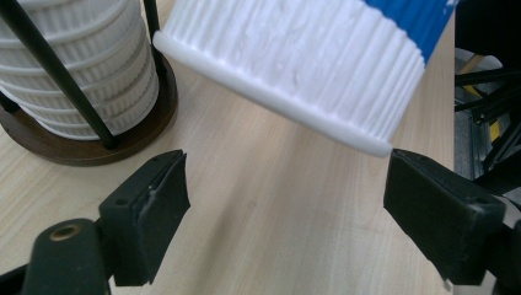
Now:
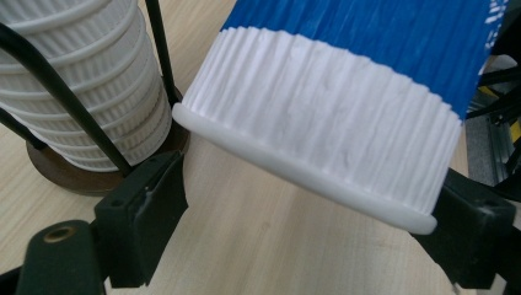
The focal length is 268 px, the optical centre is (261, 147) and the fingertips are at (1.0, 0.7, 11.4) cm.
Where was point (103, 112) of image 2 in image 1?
[83, 71]
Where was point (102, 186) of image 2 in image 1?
[81, 155]
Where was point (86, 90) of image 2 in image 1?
[63, 42]
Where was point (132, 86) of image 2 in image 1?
[116, 45]
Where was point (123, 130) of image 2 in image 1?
[105, 95]
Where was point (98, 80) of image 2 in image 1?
[78, 32]
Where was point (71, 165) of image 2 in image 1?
[47, 130]
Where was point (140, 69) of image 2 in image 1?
[126, 27]
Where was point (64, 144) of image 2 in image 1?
[38, 105]
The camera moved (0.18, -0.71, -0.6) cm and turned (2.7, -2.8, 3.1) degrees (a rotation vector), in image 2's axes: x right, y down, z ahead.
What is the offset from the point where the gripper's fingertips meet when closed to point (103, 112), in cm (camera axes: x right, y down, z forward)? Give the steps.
Same point in image 1: (83, 71)
Lens distortion: small
Corrected for the turn = (83, 71) rotated by (-2.7, 2.8, -3.1) degrees = (100, 95)
Shift in y = 95 - 112 = -17 px
Pixels from centre = 95 - 147 = -52 px
Depth = (focal length * move down - pixels from centre * move ahead) / shift = (268 * (-0.71) - (-52) * (-0.6)) / (-17) = (-190.28 - 31.2) / (-17) = -221.48 / (-17) = 13.0 cm
Right of the camera = (x - centre x) * depth / focal length = (103 - 261) * 13.0 / 268 = -7.7 cm
Down from the camera = (y - centre y) * depth / focal length = (112 - 147) * 13.0 / 268 = -1.7 cm
From the fingertips = (right, down, depth) - fingertips = (-7.7, -1.7, 13.0) - (1.0, 0.7, 11.4) = (-8.7, -2.4, 1.6) cm
Is that point where the fingertips would close? no
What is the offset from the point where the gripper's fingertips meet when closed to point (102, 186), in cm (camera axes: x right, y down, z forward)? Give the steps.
Same point in image 1: (81, 155)
Lens distortion: small
Corrected for the turn = (81, 155) rotated by (-2.7, 2.8, -3.1) degrees = (100, 176)
Shift in y = 176 - 186 = -10 px
Pixels from centre = 176 - 147 = 29 px
Depth = (focal length * move down - pixels from centre * move ahead) / shift = (268 * (-0.71) - 29 * (-0.6)) / (-10) = (-190.28 - (-17.4)) / (-10) = -172.88 / (-10) = 17.3 cm
Right of the camera = (x - centre x) * depth / focal length = (102 - 261) * 17.3 / 268 = -10.3 cm
Down from the camera = (y - centre y) * depth / focal length = (186 - 147) * 17.3 / 268 = 2.5 cm
From the fingertips = (right, down, depth) - fingertips = (-10.3, 2.5, 17.3) - (1.0, 0.7, 11.4) = (-11.3, 1.8, 5.9) cm
Is that point where the fingertips would close? no
